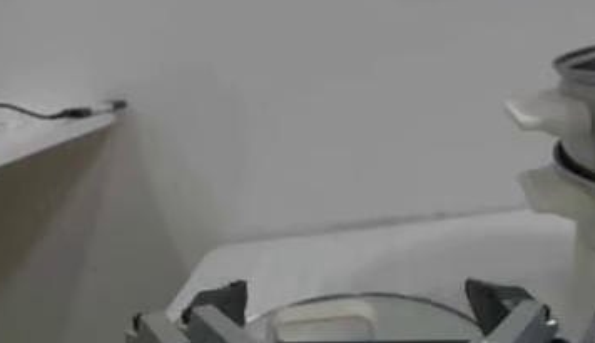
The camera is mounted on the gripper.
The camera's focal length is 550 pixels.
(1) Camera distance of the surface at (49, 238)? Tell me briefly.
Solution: It's roughly 83.0 centimetres from the lens.
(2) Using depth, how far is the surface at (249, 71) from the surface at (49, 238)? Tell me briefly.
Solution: About 39.5 centimetres apart.
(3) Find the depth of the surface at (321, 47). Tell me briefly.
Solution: Its depth is about 70.1 centimetres.
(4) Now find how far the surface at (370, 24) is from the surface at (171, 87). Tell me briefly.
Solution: Best guess: 27.6 centimetres.
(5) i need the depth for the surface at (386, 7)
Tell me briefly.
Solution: Depth: 67.5 centimetres.
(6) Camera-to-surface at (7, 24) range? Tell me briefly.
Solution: 75.3 centimetres.
